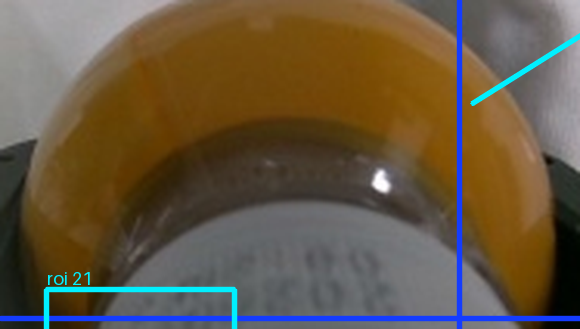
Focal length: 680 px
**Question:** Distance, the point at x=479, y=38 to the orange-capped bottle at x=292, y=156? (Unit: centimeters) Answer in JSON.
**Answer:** {"answer_cm": 7.6}

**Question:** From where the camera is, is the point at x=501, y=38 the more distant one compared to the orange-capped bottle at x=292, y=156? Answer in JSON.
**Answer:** {"answer": true}

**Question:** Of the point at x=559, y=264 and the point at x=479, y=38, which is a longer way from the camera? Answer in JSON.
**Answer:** {"answer": "point at x=479, y=38"}

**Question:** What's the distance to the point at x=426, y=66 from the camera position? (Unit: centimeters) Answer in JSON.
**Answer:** {"answer_cm": 8.0}

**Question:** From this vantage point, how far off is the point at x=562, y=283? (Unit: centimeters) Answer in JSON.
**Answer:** {"answer_cm": 8.8}

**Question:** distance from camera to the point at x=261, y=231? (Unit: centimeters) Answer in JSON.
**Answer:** {"answer_cm": 6.3}

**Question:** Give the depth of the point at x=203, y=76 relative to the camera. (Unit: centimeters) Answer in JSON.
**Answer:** {"answer_cm": 7.5}

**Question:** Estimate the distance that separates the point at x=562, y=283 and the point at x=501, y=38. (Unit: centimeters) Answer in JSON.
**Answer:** {"answer_cm": 5.8}

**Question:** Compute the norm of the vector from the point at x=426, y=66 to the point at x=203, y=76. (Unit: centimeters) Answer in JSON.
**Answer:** {"answer_cm": 2.6}

